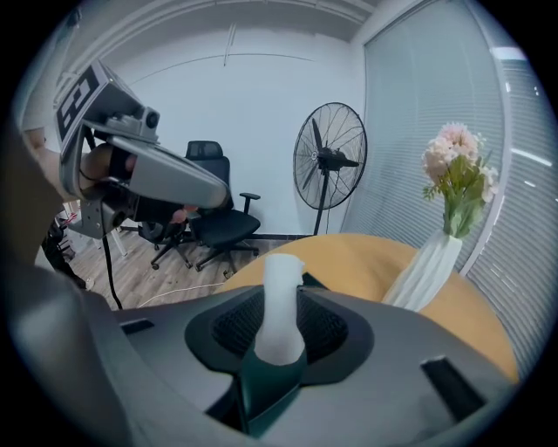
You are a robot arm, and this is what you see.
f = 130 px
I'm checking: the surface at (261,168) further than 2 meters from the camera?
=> No
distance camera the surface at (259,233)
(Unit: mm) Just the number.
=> 1687
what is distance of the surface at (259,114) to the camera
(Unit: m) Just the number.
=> 1.076
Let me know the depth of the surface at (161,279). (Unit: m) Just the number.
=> 0.952
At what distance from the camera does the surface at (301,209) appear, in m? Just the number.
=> 1.548
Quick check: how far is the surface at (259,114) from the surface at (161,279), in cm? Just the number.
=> 186.2
